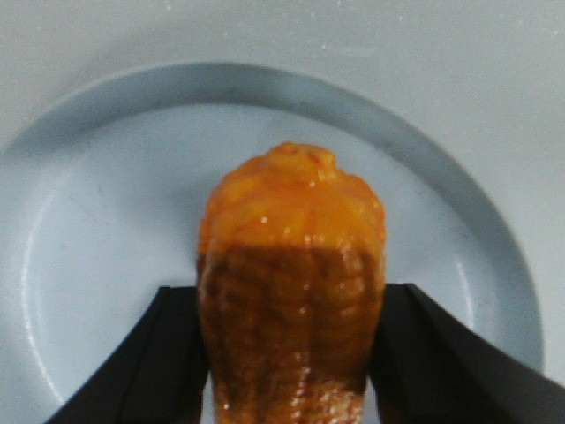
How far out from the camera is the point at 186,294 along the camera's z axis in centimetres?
10.8

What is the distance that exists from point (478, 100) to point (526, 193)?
0.030 metres

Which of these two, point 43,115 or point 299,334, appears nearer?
point 299,334

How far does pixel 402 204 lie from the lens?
0.128m

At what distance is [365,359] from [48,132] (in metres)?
0.112

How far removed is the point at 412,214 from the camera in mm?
128

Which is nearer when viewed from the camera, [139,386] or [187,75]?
[139,386]

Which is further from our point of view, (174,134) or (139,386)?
(174,134)

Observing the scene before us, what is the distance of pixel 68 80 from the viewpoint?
13.1 cm

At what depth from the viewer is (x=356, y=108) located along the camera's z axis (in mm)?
121

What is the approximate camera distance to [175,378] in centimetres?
8.0

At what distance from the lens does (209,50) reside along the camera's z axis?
0.404ft

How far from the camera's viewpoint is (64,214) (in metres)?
0.140

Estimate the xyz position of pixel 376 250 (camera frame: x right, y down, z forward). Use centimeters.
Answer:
(2.1, 1.0, 9.3)

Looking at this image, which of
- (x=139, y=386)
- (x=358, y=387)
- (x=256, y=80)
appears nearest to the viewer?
(x=139, y=386)

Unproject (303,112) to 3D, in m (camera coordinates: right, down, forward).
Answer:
(0.007, -0.025, 0.123)

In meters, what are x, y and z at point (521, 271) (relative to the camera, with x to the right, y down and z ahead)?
(0.070, 0.020, 0.127)

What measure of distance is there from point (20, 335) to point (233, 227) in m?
0.113

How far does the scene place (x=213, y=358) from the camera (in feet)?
0.314

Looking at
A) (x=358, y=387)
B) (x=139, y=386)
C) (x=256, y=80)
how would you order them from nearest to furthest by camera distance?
(x=139, y=386), (x=358, y=387), (x=256, y=80)

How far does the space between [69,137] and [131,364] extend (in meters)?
0.079

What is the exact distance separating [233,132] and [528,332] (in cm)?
10.7

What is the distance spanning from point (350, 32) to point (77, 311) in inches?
4.92
